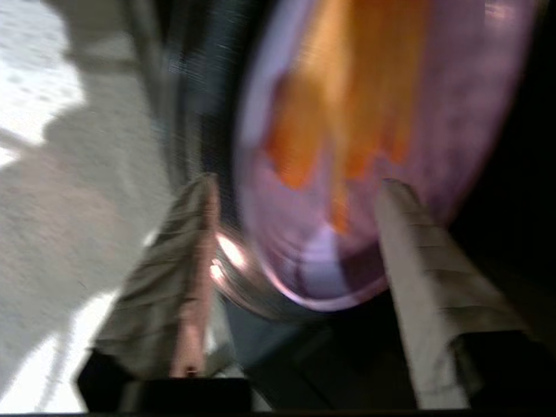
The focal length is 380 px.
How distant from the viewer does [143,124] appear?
18.5 centimetres

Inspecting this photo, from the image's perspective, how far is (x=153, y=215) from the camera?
0.211 meters

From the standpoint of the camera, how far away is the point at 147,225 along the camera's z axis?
0.211 metres

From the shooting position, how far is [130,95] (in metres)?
0.175

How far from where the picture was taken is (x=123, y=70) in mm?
168
